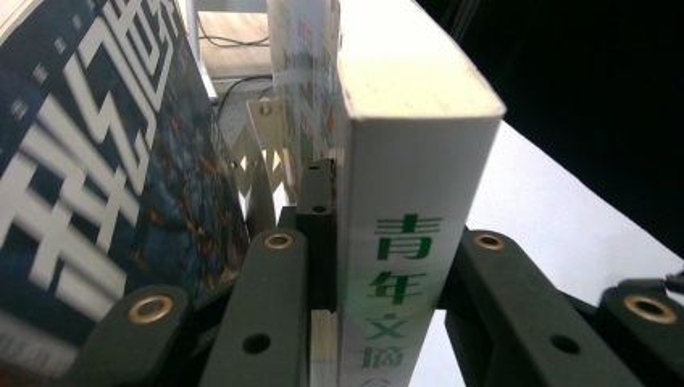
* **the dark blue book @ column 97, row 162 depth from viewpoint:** 8.9 cm
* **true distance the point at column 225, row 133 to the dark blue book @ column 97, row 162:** 143.1 cm
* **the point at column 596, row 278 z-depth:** 40.9 cm
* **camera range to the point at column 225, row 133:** 143.7 cm
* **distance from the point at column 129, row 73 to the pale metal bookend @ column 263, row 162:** 14.9 cm
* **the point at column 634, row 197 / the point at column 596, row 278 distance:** 86.1 cm
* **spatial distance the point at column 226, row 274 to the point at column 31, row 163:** 13.2 cm
